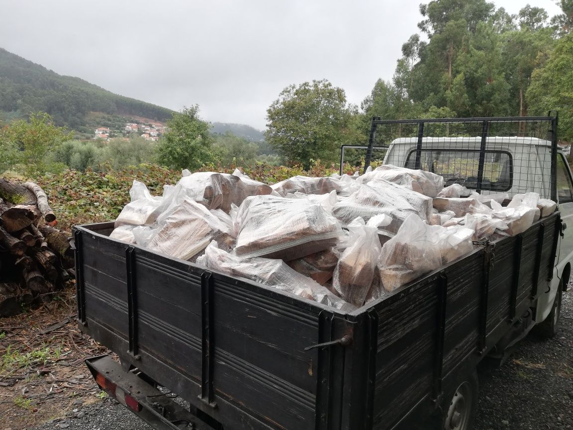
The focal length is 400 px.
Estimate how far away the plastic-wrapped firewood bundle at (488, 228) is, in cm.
238.7
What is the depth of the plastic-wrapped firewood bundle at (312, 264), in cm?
186.3
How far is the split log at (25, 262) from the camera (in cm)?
440.6
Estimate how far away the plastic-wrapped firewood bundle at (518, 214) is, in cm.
269.3
